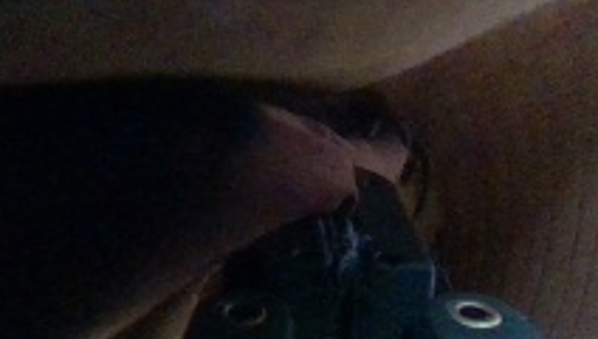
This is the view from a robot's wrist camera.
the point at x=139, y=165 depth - 0.092 m
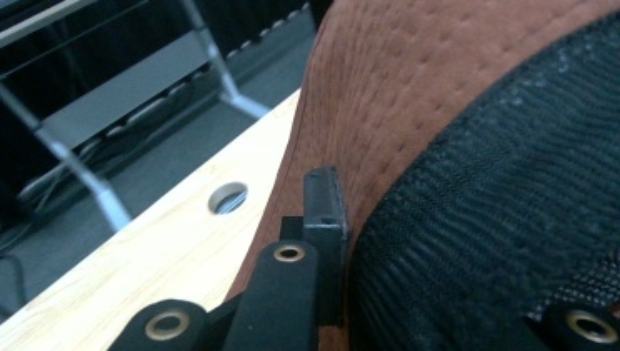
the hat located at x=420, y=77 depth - 0.079 m
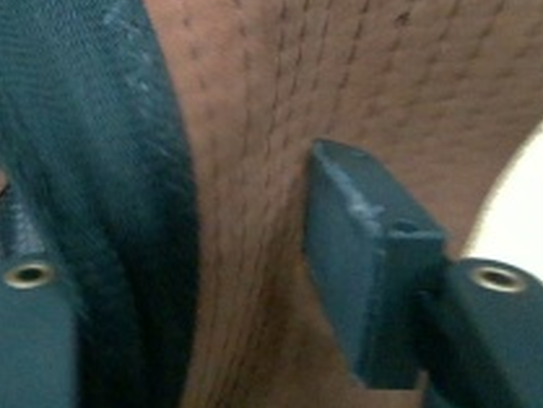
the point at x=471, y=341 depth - 0.067 m
